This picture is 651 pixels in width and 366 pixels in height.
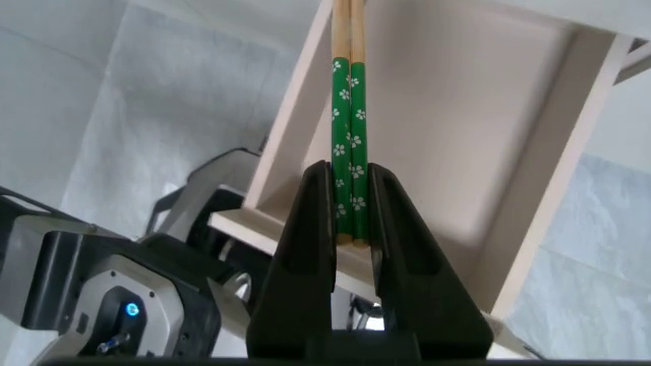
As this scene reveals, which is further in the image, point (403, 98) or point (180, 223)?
point (180, 223)

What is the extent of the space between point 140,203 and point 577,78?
4.014 feet

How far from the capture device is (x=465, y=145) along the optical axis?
516 millimetres

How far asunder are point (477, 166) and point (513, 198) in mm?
75

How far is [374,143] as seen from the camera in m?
0.554

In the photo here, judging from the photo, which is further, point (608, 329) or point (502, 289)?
point (608, 329)

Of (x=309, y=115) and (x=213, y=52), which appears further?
(x=213, y=52)

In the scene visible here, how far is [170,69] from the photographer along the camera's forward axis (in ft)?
3.413

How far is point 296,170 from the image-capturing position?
537 millimetres

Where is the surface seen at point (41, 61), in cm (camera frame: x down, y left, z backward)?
(-33.9, 78.9, -92.6)

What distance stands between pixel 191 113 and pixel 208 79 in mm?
116

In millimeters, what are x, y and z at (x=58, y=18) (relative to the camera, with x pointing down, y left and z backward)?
(-454, 732, -915)

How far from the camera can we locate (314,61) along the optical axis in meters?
0.488

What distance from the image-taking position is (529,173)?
43.6 cm

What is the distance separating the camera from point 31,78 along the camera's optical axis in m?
0.920

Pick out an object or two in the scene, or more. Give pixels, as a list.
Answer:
- open drawer (488, 122)

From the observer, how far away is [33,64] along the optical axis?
911 mm

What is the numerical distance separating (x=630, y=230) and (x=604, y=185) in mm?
114
